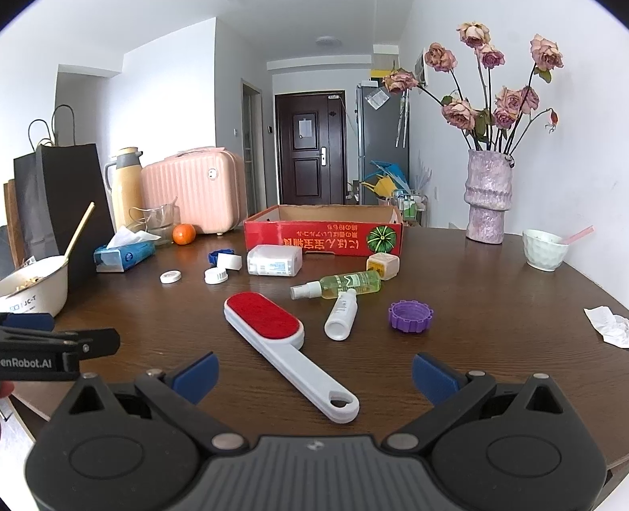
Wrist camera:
Prompt: dist the flat white lint brush at (284, 343) to the surface at (443, 79)?
(A) 386 cm
(B) 192 cm
Response: (B)

Prompt: Need to know how much deeper the surface at (443, 79) is than the flat white lint brush at (284, 343).
(A) 123 cm
(B) 459 cm
(C) 63 cm
(D) 237 cm
Response: (A)

Prompt: Give the depth of the red cardboard box at (324, 231) relative to the camera.
(A) 58 cm
(B) 19 cm
(C) 34 cm
Response: (A)

